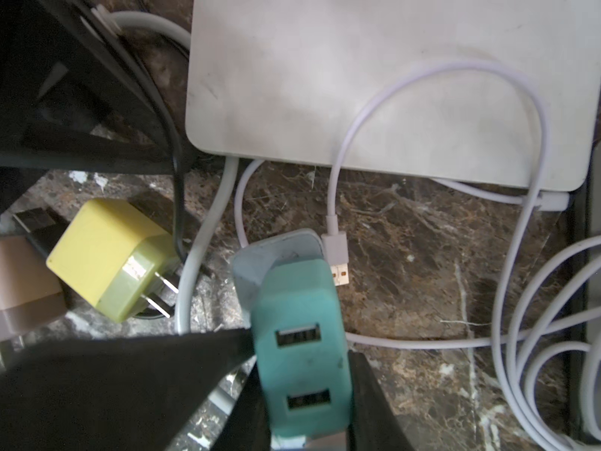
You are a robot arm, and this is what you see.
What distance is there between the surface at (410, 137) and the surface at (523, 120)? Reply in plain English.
Somewhere around 6.0 cm.
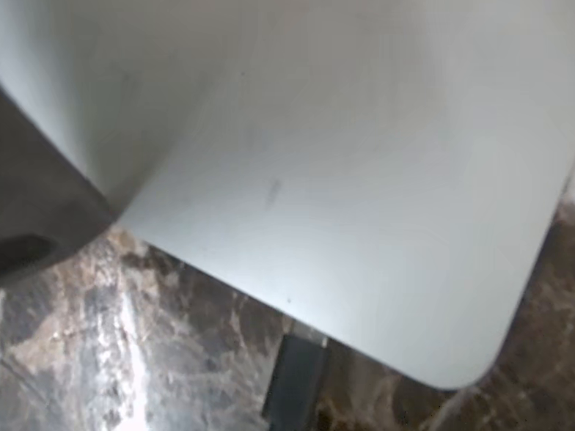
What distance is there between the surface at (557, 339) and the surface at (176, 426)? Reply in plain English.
Somewhere around 8.6 cm.
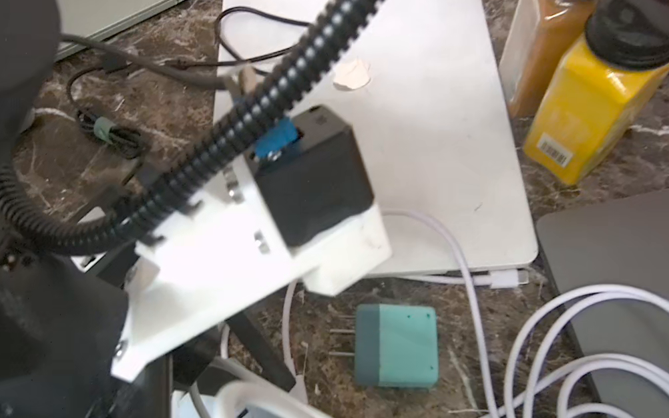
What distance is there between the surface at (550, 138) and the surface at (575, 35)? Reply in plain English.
Somewhere around 5.4 cm.
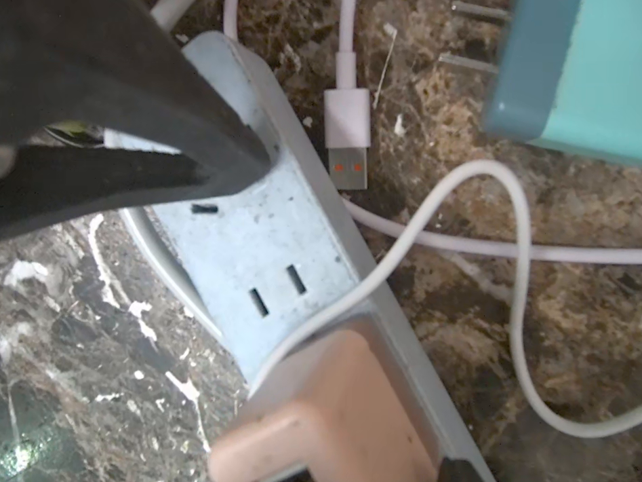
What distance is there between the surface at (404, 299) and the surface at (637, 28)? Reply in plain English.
Somewhere around 9.1 cm.
